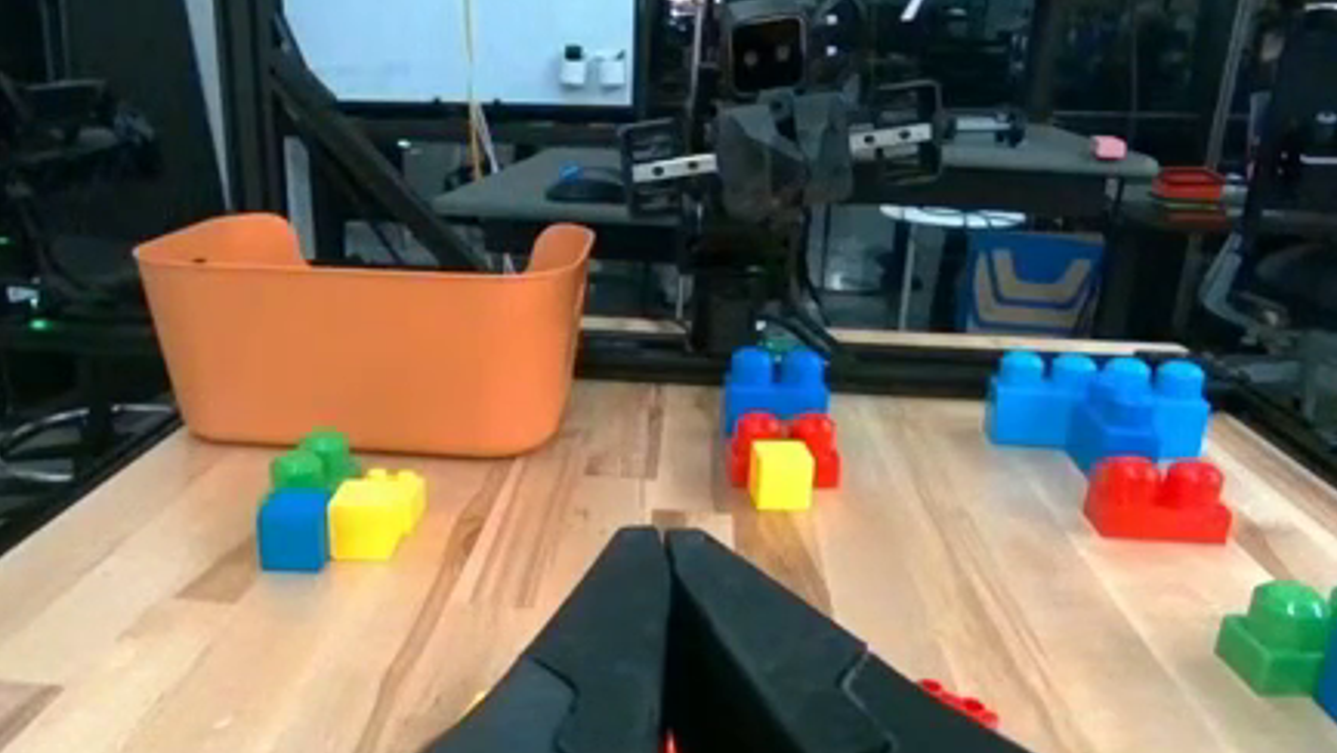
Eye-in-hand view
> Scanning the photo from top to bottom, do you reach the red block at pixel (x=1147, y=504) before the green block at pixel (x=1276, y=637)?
yes
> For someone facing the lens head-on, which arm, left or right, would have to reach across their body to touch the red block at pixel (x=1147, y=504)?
right
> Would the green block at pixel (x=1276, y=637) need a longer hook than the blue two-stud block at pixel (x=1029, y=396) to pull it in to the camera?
no
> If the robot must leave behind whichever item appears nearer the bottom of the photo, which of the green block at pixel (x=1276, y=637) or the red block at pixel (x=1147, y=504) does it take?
the red block
